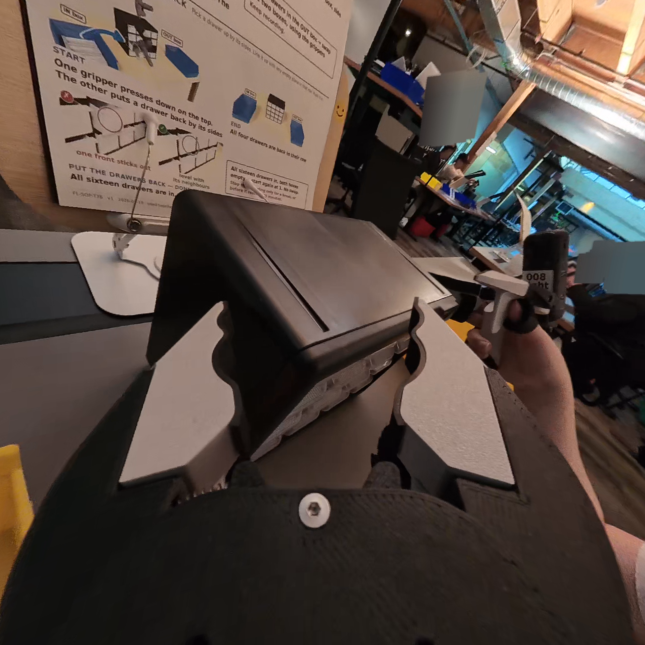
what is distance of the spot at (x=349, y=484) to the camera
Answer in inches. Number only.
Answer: 13.0
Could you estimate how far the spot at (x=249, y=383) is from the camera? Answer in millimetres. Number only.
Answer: 170
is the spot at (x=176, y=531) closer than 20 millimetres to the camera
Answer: no
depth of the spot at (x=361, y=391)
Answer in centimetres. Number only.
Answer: 43.4
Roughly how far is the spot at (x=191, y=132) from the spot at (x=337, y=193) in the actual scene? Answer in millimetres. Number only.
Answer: 3819
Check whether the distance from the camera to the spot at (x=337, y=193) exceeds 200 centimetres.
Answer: yes
